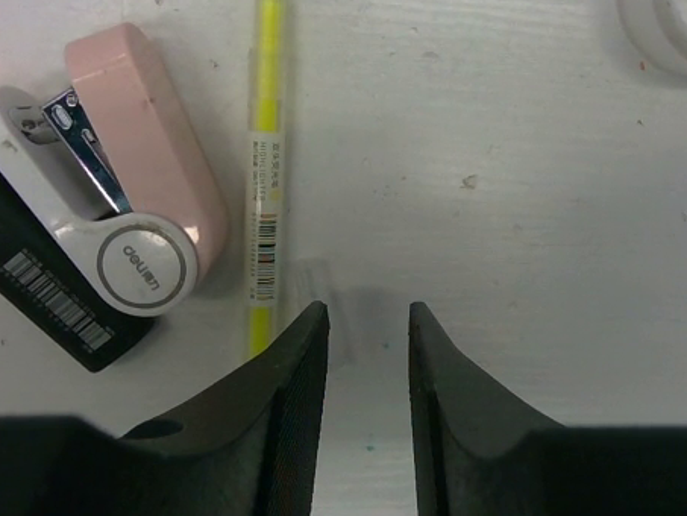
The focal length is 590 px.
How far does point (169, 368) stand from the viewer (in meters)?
0.182

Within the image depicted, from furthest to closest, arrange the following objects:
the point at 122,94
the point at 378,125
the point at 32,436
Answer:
the point at 378,125 → the point at 122,94 → the point at 32,436

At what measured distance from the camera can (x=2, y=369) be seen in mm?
184

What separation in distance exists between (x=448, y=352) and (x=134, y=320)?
0.317 ft

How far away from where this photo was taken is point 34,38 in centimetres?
15.8

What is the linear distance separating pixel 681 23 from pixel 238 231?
0.411ft

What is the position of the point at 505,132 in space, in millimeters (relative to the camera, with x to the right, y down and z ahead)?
(45, -35, 161)

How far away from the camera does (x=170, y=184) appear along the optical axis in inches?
5.66

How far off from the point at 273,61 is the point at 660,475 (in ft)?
0.463

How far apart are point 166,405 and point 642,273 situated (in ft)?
0.492

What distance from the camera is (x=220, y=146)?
6.45 inches

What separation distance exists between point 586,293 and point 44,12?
16.7 centimetres

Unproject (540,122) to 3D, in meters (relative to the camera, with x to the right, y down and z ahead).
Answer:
(0.055, -0.038, 0.160)

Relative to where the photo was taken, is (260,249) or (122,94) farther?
(260,249)

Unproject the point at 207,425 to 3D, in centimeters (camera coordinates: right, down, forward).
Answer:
(-1.7, 2.2, 7.8)

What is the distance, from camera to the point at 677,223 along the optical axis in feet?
0.545

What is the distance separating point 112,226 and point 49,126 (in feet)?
0.101

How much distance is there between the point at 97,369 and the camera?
0.171 meters

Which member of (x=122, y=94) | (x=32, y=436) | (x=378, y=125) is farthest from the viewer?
(x=378, y=125)

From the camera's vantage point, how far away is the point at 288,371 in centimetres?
10.2

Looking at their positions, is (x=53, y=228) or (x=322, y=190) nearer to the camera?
(x=53, y=228)

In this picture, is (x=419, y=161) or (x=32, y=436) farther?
(x=419, y=161)

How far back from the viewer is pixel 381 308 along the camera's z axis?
176 mm
